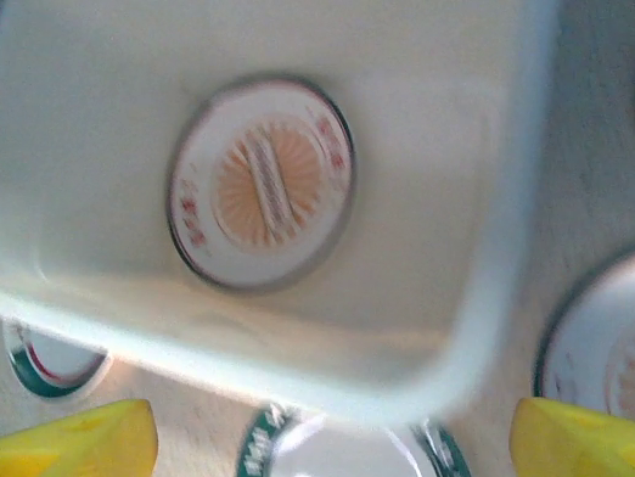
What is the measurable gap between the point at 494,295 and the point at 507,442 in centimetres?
19.6

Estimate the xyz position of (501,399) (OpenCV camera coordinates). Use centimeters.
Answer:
(11.9, 10.4, 30.3)

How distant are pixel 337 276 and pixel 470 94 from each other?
0.165 metres

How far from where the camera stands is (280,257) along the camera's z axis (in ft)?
1.185

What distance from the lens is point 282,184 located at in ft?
1.230

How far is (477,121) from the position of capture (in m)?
0.337

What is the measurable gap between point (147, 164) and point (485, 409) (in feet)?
1.070

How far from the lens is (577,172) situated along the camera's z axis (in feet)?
0.999

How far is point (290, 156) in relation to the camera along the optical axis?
375mm

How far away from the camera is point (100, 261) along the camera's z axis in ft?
1.216

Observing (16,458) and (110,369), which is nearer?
(16,458)

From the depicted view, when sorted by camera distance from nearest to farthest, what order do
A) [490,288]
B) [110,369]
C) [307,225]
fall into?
[490,288], [307,225], [110,369]

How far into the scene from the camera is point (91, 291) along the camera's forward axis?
339mm

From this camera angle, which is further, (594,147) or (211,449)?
(211,449)

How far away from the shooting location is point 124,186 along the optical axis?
1.288 feet

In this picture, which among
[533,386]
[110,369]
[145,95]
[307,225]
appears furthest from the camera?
[110,369]

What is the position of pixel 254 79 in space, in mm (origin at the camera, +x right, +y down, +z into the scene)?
(-52, -131, 396)

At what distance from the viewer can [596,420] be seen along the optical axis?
0.253ft

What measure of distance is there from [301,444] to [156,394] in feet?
0.496

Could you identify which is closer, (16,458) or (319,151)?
(16,458)

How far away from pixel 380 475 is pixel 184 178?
0.282 meters

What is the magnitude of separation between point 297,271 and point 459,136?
0.501 ft

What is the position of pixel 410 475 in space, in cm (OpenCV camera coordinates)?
(6.3, 16.0, 31.8)
